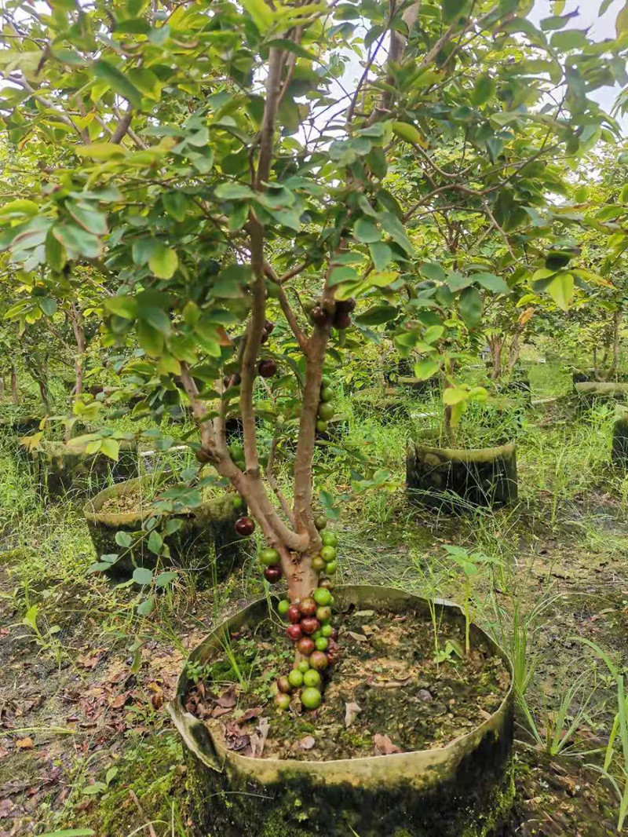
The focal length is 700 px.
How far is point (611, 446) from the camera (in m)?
3.075
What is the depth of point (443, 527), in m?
2.516
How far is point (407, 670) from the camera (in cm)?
126.9
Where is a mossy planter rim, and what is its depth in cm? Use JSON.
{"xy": [361, 765], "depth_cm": 99.8}
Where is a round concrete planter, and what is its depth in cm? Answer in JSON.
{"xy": [184, 545], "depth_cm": 218.3}
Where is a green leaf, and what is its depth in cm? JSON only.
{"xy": [77, 240], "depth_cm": 73.0}
